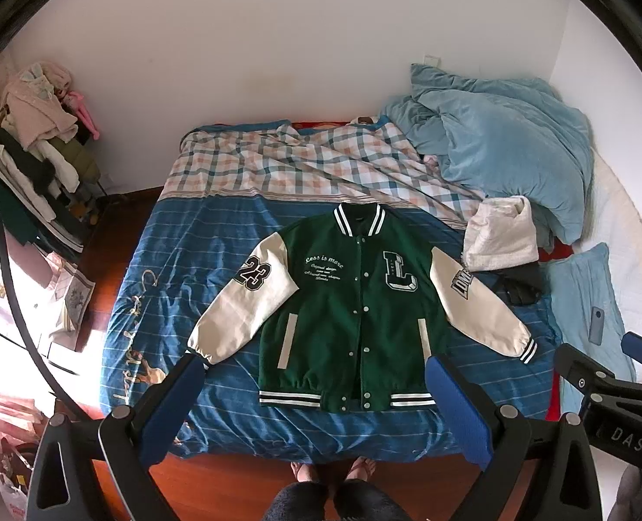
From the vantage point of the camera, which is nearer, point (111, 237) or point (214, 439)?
point (214, 439)

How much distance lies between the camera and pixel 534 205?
33.15 inches

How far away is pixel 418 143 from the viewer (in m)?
0.998

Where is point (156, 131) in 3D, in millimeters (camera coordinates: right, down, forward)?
(-953, -780, 1199)

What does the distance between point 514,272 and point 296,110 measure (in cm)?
125.0

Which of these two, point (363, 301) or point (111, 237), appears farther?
point (111, 237)

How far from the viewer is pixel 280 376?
62.4cm

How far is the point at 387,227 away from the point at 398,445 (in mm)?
685

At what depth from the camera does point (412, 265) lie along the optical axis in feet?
2.665

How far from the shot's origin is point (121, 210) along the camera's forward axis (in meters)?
1.599

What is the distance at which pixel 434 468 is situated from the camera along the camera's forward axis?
3.518ft

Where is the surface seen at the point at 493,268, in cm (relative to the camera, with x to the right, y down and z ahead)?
(63.7, 1.9, 82.7)

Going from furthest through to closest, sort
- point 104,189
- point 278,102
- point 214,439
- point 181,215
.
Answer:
1. point 104,189
2. point 278,102
3. point 181,215
4. point 214,439

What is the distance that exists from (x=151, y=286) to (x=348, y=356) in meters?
0.670

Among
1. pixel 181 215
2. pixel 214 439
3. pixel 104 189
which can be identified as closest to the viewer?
pixel 214 439

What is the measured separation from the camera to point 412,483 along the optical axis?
1.035 m

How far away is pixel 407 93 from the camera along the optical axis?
3.593 ft

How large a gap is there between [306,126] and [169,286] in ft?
3.246

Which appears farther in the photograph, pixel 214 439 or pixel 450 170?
pixel 450 170

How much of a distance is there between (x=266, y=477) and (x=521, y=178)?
1.857 m

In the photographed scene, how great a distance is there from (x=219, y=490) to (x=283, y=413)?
104.5 centimetres

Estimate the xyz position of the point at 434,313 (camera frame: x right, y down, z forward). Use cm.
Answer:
(34.4, 15.6, 73.7)

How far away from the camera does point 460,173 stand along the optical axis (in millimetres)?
903
